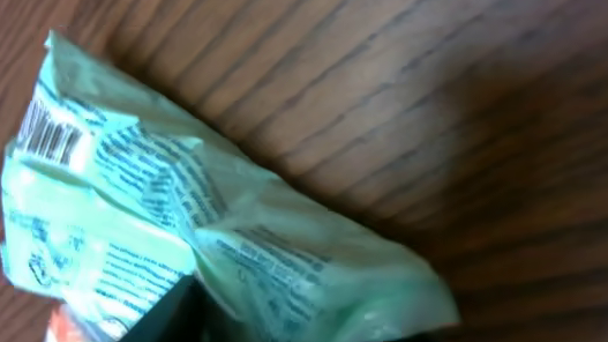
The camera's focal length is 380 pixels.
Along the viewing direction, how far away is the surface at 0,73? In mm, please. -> 141 millimeters
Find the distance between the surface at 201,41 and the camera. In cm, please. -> 10.3 centimeters
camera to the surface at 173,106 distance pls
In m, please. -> 0.105 meters
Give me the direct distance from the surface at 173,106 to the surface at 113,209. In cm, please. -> 3.2 centimeters
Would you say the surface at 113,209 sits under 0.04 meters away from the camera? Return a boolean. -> false
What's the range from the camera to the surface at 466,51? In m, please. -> 0.078 meters
